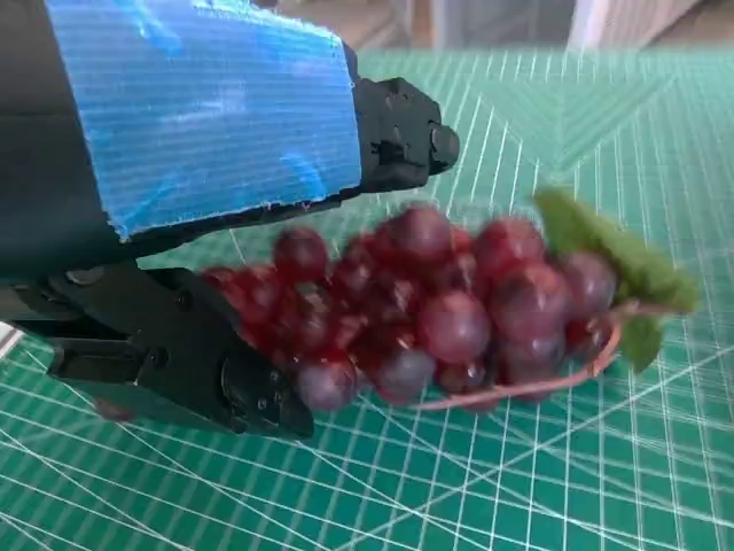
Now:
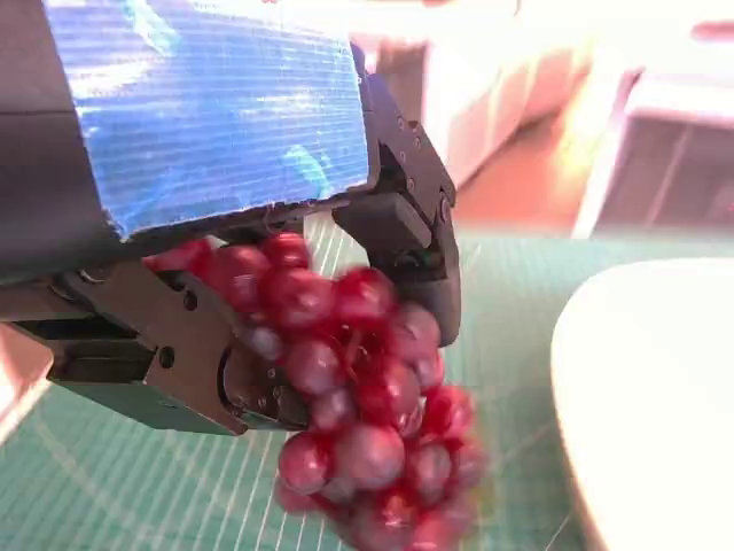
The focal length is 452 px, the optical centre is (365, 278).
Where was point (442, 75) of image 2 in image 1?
out of view
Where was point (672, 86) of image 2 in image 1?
out of view
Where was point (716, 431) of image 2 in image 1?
out of view
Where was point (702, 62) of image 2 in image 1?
out of view
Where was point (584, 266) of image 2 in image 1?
out of view
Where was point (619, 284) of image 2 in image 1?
out of view
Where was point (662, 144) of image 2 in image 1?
out of view
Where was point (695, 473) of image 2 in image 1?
out of view
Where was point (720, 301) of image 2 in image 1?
out of view
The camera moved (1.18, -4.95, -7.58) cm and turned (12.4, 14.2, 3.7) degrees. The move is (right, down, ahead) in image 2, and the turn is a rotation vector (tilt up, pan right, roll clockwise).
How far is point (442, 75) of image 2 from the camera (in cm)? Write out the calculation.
Match in image 1: out of view, so can't triangulate
Estimated depth ≈ 157.7 cm
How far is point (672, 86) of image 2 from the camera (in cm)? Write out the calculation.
Match in image 1: out of view, so can't triangulate
Estimated depth ≈ 118.9 cm
